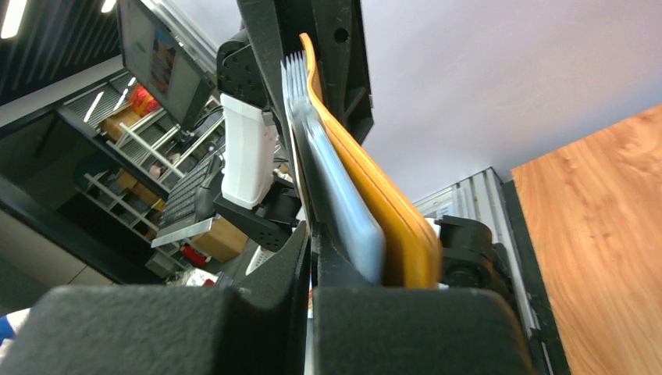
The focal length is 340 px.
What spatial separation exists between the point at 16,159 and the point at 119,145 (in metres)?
0.967

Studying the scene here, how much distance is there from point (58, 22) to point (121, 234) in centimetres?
231.7

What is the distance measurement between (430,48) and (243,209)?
0.415m

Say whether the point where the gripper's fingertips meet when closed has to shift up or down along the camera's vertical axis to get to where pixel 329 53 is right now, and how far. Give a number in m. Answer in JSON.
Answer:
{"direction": "up", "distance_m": 0.090}

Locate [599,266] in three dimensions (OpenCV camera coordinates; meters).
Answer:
(0.340, 0.100, 0.415)

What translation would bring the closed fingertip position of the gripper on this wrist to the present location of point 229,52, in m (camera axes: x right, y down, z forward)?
(-0.084, -0.140, 0.154)

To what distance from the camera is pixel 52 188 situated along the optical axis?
12.295 feet

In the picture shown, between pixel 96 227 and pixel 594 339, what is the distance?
462.0 cm

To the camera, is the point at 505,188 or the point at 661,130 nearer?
the point at 661,130

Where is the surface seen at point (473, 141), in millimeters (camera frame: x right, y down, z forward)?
(289, -88, 664)

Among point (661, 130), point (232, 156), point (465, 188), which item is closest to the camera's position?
point (232, 156)

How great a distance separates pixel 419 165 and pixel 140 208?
4.357 m

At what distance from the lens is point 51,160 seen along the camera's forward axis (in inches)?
150.43

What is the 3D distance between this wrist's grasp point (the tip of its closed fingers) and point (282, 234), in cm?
32.8

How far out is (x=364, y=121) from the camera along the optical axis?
0.225 meters

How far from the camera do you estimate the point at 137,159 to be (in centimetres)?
404.9

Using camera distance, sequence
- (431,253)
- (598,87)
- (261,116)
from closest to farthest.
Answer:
(431,253) → (261,116) → (598,87)

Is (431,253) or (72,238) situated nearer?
(431,253)

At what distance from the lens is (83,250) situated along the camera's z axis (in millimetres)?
3483

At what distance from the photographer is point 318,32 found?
17.9 centimetres

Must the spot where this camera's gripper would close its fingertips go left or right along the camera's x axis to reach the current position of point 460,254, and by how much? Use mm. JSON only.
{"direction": "right", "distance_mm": 162}

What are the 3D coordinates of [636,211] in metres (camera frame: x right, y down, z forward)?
(0.400, 0.033, 0.430)

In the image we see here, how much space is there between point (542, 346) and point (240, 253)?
157.93 inches

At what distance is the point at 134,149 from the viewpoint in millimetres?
4023

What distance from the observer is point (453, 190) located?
2.389ft

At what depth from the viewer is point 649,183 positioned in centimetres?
44.3

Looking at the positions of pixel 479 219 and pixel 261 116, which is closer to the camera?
pixel 261 116
